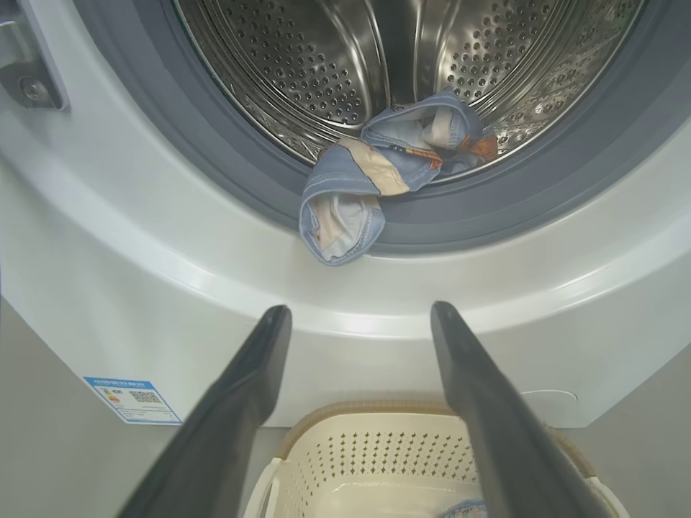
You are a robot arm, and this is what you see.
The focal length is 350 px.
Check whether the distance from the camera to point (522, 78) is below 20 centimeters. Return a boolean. False
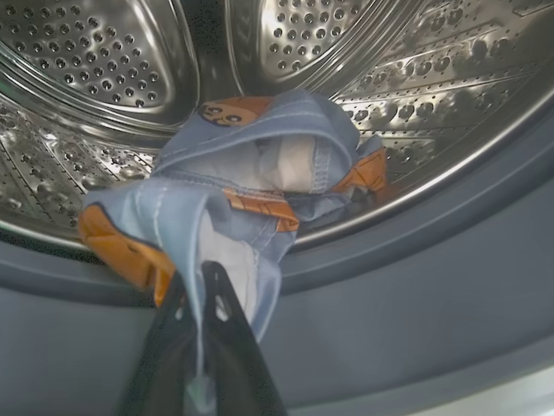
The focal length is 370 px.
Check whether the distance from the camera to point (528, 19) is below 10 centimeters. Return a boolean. False
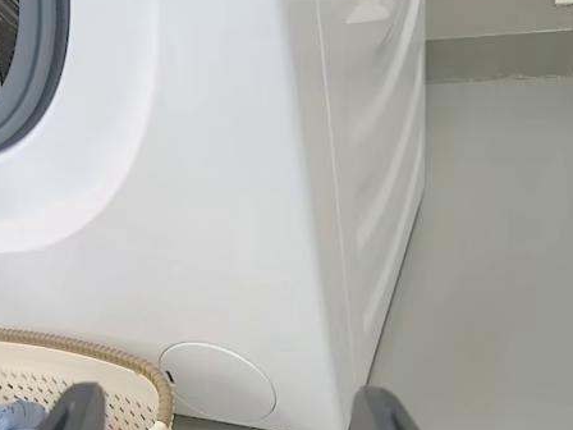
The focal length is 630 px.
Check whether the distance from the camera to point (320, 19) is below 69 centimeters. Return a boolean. True
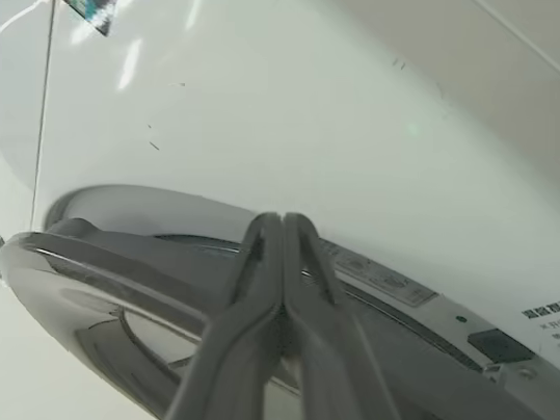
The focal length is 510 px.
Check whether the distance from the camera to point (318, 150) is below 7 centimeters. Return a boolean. False
